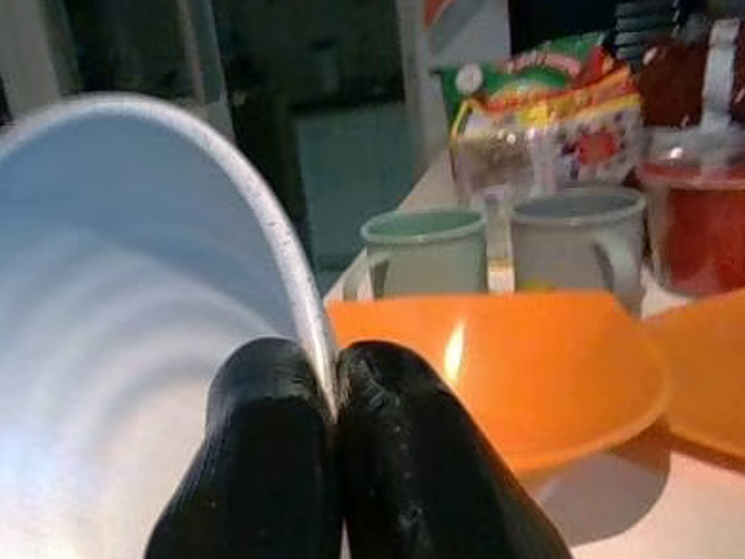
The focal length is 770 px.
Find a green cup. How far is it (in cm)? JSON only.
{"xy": [426, 251], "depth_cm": 47.0}
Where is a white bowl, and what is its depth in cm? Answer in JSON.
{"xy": [4, 436], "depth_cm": 18.8}
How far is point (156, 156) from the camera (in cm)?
14.1
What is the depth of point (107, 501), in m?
0.18
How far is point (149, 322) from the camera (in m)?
0.17
